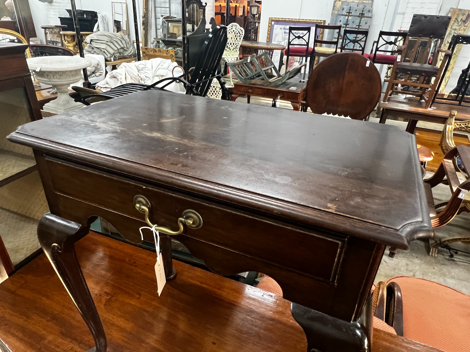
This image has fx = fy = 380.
1. How far apart, point to point, are the surface at x=291, y=226 and the white string on tag seen at x=155, y=239? In inches, please.
approx. 9.9 inches
2. How far back from the lens is the paper price tag seen at x=159, y=259? In inches, please.
approx. 29.3 inches
3. Now determine: the surface at x=54, y=142 or the surface at x=291, y=226, which is farther from the camera?
the surface at x=54, y=142
4. distance camera the side table top seen at x=254, y=159
In inches, please.
approx. 26.9 inches
5. Next, the distance between the paper price tag seen at x=159, y=259 and the side table top seen at x=254, y=159. In inches, please.
approx. 10.7 inches
6. how far away is the white string on tag seen at x=155, y=239 from the camera in this shot
In inches, please.
approx. 27.2 inches
7. Give me the range from the camera to the surface at x=127, y=224. In inches, please.
approx. 28.6 inches
8. How far away from the viewer does the surface at x=191, y=215 sit? In inches, please.
approx. 25.6 inches
